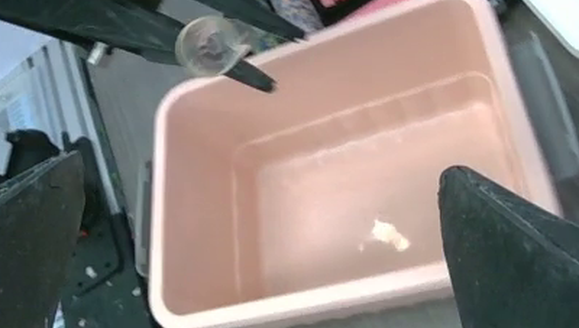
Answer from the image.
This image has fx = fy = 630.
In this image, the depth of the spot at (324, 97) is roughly 56.6cm.
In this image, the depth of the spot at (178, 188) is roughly 53.1cm.
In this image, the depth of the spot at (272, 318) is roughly 43.4cm.
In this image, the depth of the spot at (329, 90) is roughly 55.4cm.
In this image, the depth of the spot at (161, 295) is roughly 47.2cm.
